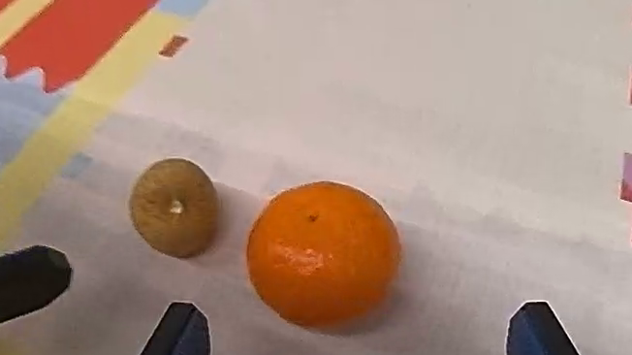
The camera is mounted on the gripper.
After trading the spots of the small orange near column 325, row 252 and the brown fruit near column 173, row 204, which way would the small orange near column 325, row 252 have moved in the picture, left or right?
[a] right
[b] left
b
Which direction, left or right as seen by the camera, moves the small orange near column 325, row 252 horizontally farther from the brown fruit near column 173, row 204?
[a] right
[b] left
a
